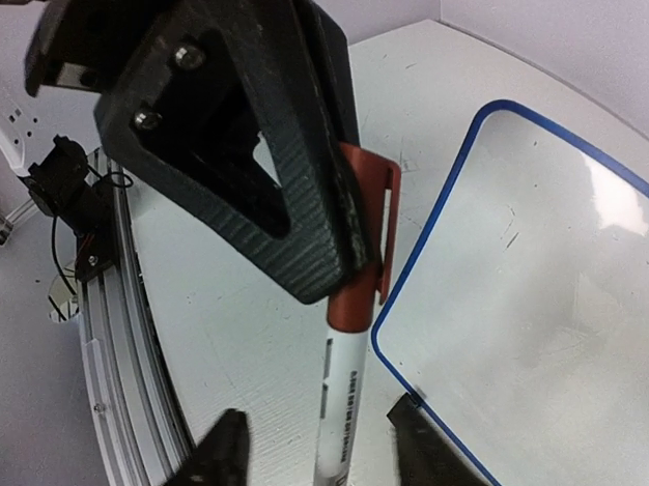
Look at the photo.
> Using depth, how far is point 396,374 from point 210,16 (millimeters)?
About 262 mm, straight-line.
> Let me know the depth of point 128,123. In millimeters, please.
Looks like 85 mm.
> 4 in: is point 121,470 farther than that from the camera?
yes
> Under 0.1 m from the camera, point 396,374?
no
